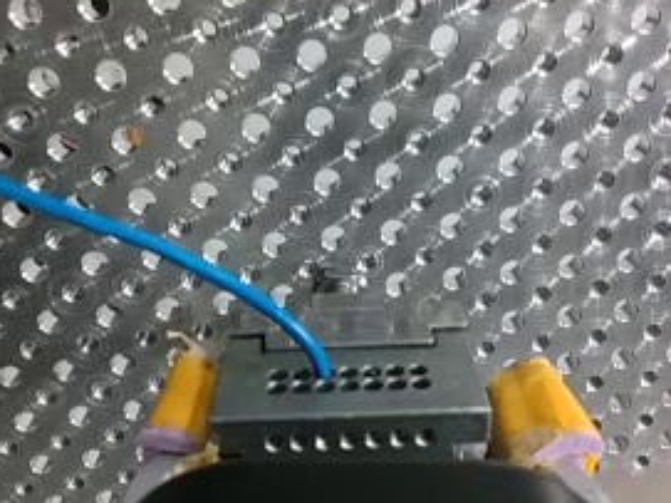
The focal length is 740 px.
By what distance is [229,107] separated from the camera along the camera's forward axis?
232 millimetres

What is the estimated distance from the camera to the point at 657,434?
0.287 m

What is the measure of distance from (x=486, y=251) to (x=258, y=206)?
0.079 m

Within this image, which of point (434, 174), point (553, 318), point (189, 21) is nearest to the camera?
point (189, 21)

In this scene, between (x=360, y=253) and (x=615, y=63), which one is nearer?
(x=615, y=63)

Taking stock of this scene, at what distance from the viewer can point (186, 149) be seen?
23.7cm

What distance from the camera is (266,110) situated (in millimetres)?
232

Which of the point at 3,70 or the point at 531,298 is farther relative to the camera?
the point at 531,298

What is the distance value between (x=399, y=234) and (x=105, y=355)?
0.113m

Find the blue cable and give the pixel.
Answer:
(77, 214)

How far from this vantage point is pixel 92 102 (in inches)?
9.09

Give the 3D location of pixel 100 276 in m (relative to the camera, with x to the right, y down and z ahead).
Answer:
(-0.079, 0.008, 0.254)

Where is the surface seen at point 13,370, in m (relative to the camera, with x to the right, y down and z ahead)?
(-0.114, 0.042, 0.268)

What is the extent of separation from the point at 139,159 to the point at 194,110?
0.95 inches

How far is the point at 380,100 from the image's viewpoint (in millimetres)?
232

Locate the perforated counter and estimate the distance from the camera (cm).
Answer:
[632, 199], 24.8 cm

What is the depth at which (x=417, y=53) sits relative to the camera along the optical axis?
22.6 centimetres

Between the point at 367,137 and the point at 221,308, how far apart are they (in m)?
0.079

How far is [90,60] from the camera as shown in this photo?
22.5 cm
